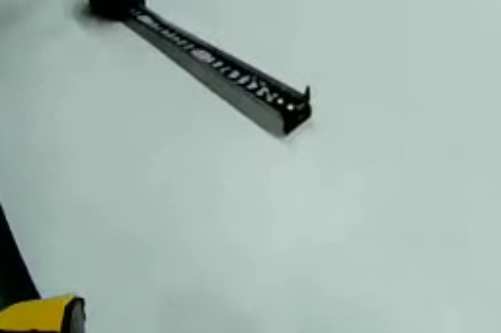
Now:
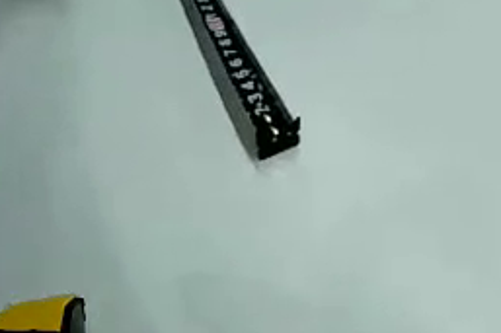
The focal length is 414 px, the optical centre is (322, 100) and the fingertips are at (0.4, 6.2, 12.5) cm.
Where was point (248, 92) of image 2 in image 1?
[255, 90]
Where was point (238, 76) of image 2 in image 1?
[241, 82]
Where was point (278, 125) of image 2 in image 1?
[291, 103]
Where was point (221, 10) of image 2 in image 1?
[202, 45]
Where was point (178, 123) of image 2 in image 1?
[200, 132]
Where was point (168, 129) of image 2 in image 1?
[193, 139]
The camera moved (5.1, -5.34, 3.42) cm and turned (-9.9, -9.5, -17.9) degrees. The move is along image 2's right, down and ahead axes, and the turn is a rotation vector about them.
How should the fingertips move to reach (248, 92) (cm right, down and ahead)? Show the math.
Same point in image 1: (255, 90)
Lens distortion: small
With the camera's turn undone = (255, 90) rotated by (9.9, 9.5, 17.9) degrees = (340, 9)
Disparity in x = 340 - 248 = 92 px
Pixels from centre = 340 - 322 = 18 px
Depth = (focal length * move right - pixels from centre * move ahead) / disparity = (414 * 5.1 - 18 * 3.42) / 92 = (2111.4 - 61.56) / 92 = 2049.84 / 92 = 22.3 cm
Right of the camera = (x - centre x) * depth / focal length = (248 - 322) * 22.3 / 414 = -4.0 cm
Down from the camera = (y - centre y) * depth / focal length = (92 - 100) * 22.3 / 414 = -0.4 cm
Offset = (right, down, depth) - fingertips = (-4.0, -0.4, 22.3) - (0.4, 6.2, 12.5) = (-4.4, -6.6, 9.8) cm
Between the fingers? no
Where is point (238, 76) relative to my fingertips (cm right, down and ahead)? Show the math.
Same point in image 1: (241, 82)
Lens distortion: small
With the camera's turn undone = (241, 82) rotated by (9.9, 9.5, 17.9) degrees = (329, -3)
Disparity in x = 329 - 238 = 91 px
Pixels from centre = 329 - 322 = 7 px
Depth = (focal length * move right - pixels from centre * move ahead) / disparity = (414 * 5.1 - 7 * 3.42) / 91 = (2111.4 - 23.94) / 91 = 2087.46 / 91 = 22.9 cm
Right of the camera = (x - centre x) * depth / focal length = (238 - 322) * 22.9 / 414 = -4.6 cm
Down from the camera = (y - centre y) * depth / focal length = (76 - 100) * 22.9 / 414 = -1.3 cm
Offset = (right, down, depth) - fingertips = (-4.6, -1.3, 22.9) - (0.4, 6.2, 12.5) = (-5.0, -7.5, 10.4) cm
Between the fingers? no
